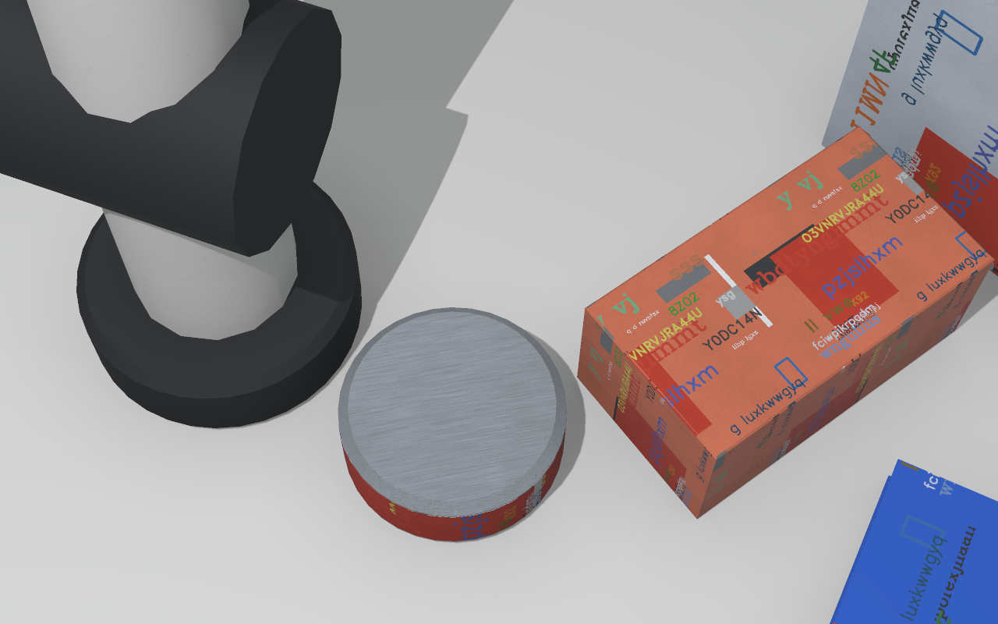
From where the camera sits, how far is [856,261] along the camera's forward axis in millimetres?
598

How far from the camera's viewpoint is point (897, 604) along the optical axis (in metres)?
0.581

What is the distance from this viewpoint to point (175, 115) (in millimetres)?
479

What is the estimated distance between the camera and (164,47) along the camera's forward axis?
457 mm

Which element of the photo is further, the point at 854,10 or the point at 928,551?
the point at 854,10

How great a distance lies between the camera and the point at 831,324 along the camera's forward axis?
586 millimetres

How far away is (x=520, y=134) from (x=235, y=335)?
162 mm

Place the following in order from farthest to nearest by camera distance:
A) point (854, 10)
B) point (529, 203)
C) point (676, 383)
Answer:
point (854, 10) → point (529, 203) → point (676, 383)

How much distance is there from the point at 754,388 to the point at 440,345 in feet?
0.389

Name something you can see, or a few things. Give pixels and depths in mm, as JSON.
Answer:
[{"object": "box", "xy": [778, 318], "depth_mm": 587}]

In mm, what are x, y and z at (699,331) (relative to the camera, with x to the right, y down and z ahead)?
(72, 7, 584)

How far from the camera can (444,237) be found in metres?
0.671

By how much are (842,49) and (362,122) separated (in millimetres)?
215

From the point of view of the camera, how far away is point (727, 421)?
0.567 m

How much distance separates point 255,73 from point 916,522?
0.966ft

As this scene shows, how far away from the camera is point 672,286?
59.2 cm

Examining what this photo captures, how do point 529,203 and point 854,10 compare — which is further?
point 854,10

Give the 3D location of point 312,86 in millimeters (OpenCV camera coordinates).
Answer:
(-60, -73, 522)
